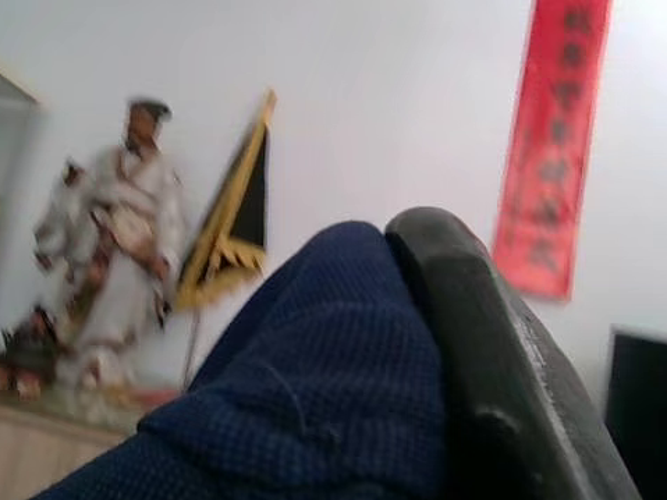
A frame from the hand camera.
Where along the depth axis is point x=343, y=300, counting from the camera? Somewhere near 0.067 meters.
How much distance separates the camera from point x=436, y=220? It's roughly 0.088 meters from the lens.
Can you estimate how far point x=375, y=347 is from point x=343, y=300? ~0.008 meters
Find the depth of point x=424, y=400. Its depth is about 0.062 meters.
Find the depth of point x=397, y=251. Somewhere near 0.084 meters.
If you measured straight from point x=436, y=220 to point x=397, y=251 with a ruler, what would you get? It comes to 0.009 meters.
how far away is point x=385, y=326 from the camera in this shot Estimated at 0.063 meters.
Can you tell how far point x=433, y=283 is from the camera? About 0.071 meters from the camera.
